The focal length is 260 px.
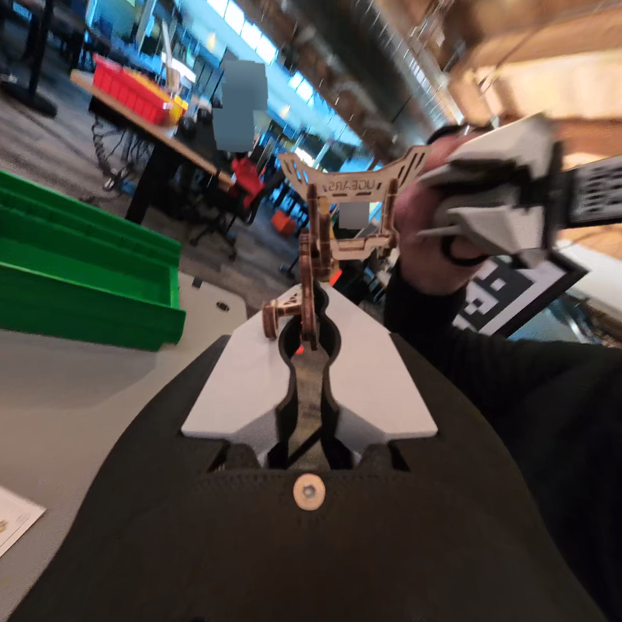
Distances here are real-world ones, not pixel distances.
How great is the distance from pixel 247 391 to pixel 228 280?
2.32m

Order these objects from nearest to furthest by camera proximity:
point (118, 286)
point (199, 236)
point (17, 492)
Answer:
point (17, 492), point (118, 286), point (199, 236)

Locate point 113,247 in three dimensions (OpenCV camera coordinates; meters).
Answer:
(-0.352, -0.113, 0.464)

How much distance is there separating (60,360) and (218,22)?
6995mm

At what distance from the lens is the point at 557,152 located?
0.17m

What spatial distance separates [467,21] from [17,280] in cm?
472.5

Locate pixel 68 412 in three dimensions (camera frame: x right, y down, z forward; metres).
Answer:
(-0.268, 0.112, 0.288)

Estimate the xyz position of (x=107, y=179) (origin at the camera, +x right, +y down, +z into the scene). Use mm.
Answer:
(-1781, -1150, 2280)

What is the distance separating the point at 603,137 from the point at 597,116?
10.97 inches

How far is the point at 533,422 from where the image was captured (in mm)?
296

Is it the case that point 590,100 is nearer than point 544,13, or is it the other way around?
point 544,13

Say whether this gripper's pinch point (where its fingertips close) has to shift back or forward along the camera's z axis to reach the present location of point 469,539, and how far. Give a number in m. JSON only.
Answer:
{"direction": "back", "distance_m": 0.108}

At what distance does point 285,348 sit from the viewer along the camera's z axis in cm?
9.7

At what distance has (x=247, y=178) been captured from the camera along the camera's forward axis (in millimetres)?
2207

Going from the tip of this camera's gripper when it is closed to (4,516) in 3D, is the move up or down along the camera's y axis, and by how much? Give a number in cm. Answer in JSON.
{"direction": "down", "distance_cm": 18.1}

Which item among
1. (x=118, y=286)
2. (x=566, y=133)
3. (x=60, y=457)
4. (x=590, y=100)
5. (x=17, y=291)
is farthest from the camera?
(x=566, y=133)

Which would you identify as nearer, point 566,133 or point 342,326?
point 342,326

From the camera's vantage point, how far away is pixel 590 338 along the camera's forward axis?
13.351ft

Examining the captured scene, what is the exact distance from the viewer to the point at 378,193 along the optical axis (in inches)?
4.20

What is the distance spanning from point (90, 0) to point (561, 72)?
717.4 centimetres

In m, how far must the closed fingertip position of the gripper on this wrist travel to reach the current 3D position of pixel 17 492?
0.31

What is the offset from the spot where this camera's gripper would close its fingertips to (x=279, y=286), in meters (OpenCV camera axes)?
(-0.345, -0.258, 2.727)

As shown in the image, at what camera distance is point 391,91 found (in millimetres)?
3649

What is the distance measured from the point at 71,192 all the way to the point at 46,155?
1.710 ft

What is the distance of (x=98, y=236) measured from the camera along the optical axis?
0.45 meters

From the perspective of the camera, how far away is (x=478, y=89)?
3296 mm
